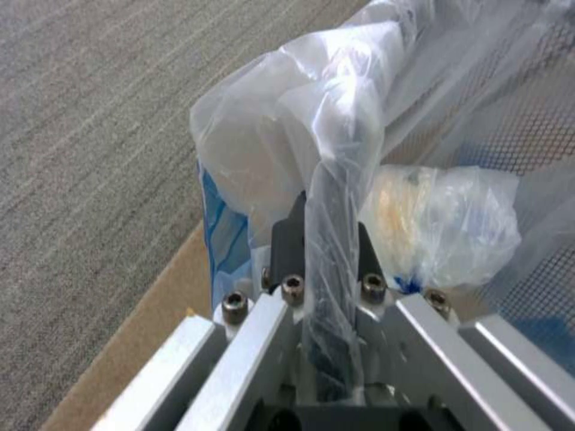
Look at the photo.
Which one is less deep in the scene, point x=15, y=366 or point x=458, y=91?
point x=458, y=91
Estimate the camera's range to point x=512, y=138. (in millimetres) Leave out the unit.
194
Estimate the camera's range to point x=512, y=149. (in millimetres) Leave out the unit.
197
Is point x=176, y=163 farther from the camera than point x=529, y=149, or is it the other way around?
point x=176, y=163
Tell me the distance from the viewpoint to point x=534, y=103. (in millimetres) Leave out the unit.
180
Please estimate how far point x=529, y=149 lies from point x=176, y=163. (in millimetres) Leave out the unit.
514
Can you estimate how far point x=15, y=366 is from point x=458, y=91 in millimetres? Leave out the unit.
547
